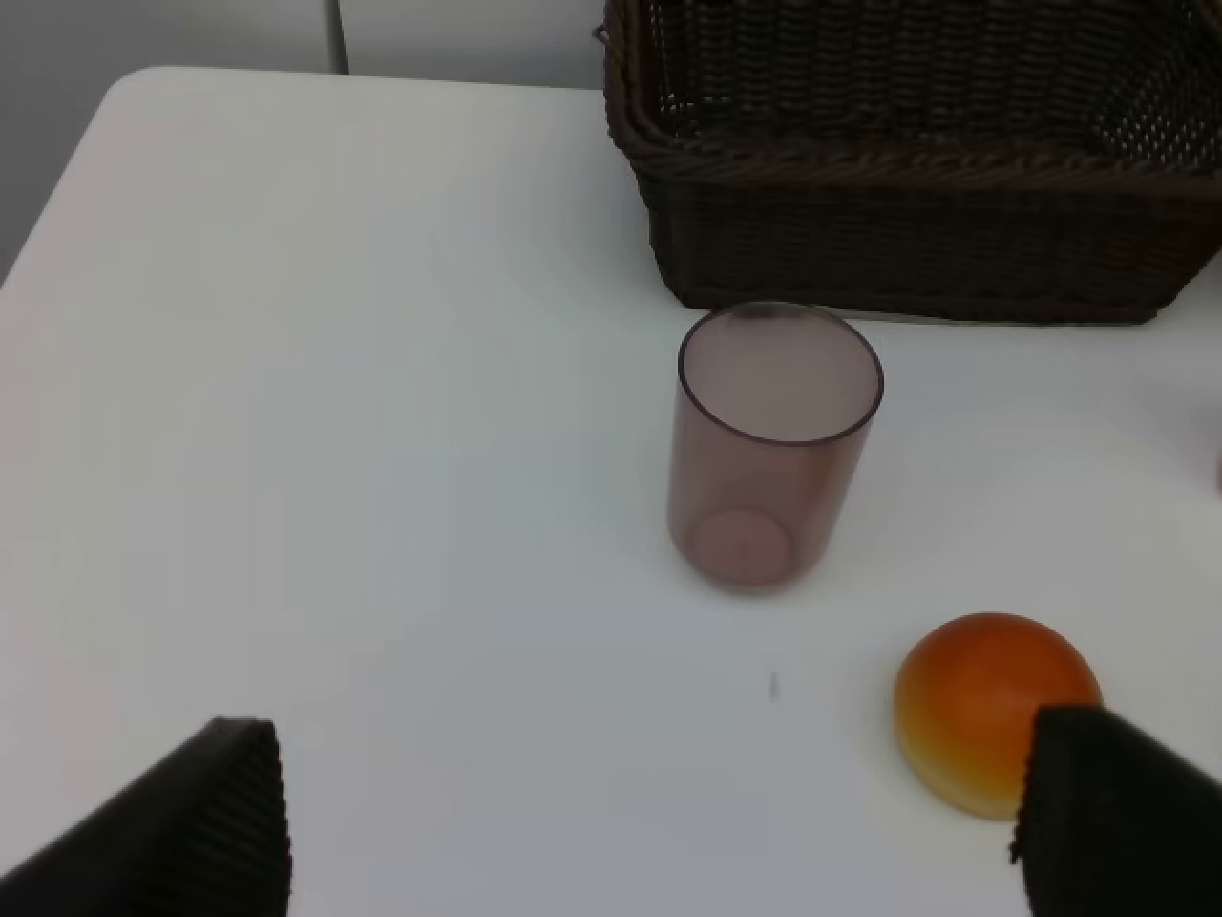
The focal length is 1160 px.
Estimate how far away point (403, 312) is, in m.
0.554
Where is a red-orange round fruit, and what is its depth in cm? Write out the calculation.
Pixel: (974, 682)
Opposite edges: (926, 783), (1044, 626)
Apparent size = √((1044 - 926)² + (783 - 626)²) = 196 px
Physical size ≈ 6.7 cm
Distance = focal length · physical size / apparent size = 1160 · 6.7 / 196 = 39.7 cm
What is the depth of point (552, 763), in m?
0.408
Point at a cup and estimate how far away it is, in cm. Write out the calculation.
Pixel: (778, 400)
Opposite edges: (766, 589), (785, 305)
Apparent size = √((785 - 766)² + (589 - 305)²) = 285 px
Physical size ≈ 10.9 cm
Distance = focal length · physical size / apparent size = 1160 · 10.9 / 285 = 44.4 cm
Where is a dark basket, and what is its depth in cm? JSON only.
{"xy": [999, 161], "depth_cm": 47.2}
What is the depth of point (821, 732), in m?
0.421
